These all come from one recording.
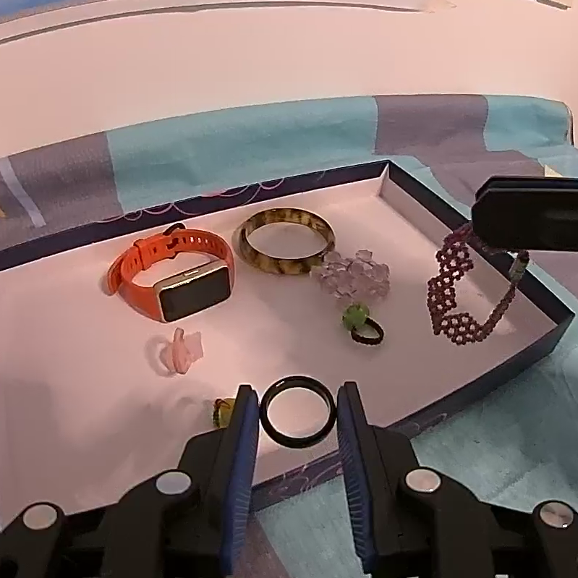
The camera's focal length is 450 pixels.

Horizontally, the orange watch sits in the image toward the left.
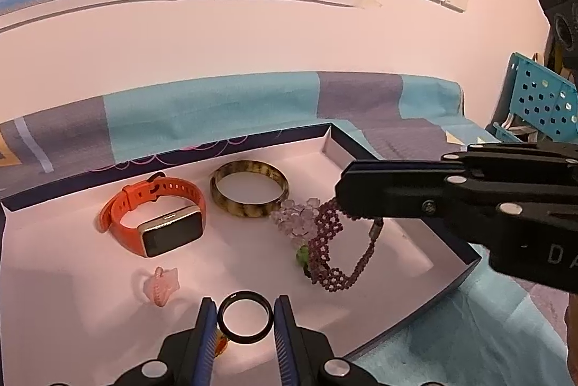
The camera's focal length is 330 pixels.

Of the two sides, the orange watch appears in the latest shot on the left.
